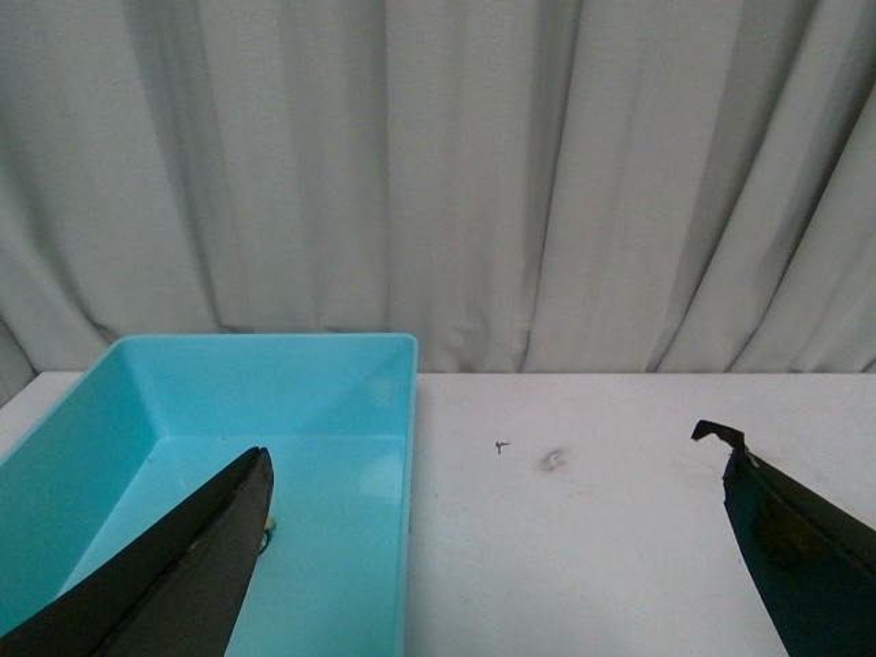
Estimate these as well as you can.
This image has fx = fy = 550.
**Question:** Would the gripper have to move left or right to meet the bin at x=344, y=412? Answer in JSON.
**Answer:** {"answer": "left"}

